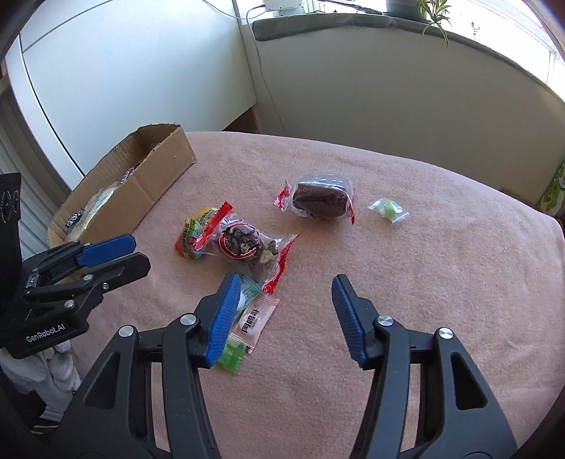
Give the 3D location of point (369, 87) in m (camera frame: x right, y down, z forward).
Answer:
(0.244, -0.381, 0.492)

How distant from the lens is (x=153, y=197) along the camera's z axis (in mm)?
253

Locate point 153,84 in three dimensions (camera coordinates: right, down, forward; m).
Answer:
(-0.300, -0.319, 0.364)

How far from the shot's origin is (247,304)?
15.9cm

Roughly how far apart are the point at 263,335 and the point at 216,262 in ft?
0.265

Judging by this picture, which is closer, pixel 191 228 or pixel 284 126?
pixel 191 228

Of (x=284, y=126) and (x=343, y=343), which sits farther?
(x=284, y=126)

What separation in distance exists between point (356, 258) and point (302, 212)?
0.064m

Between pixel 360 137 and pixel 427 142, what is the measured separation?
219 millimetres

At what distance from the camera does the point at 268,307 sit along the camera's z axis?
15.7 centimetres

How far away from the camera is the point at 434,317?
12.6 centimetres

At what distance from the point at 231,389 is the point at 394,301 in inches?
5.51

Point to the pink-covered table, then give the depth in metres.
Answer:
(424, 282), 0.145 metres

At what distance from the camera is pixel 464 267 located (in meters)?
0.141

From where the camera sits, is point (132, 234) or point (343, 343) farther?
point (132, 234)

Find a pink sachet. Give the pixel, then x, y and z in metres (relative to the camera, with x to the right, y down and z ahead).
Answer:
(257,318), at (-0.019, 0.072, 0.151)

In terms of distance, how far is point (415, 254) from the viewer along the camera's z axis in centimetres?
16.2

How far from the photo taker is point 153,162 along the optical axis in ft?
0.763

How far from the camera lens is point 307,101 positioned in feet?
2.032
